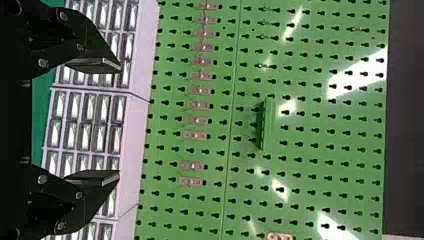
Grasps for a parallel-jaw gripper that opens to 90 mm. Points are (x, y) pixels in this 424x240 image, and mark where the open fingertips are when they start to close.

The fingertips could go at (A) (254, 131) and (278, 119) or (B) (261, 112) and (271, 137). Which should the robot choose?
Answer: A

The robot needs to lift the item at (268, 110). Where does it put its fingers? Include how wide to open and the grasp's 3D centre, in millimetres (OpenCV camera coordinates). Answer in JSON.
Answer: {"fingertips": [[258, 125], [274, 127]], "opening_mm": 50, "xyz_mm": [163, 14, 655]}

